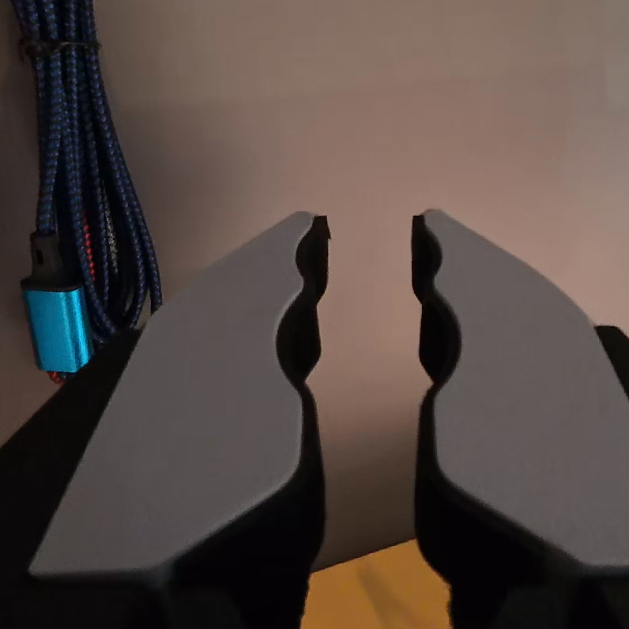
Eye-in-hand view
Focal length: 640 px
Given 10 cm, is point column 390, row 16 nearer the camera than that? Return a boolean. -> False
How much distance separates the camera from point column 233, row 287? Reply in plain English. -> Relative to the camera, point column 233, row 287 sits at a depth of 10.8 cm.
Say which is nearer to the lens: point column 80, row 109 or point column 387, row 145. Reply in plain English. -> Depth-wise, of point column 80, row 109 and point column 387, row 145, the nearer is point column 80, row 109.
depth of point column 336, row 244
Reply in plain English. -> From the viewpoint of this photo, point column 336, row 244 is 22.6 cm away.
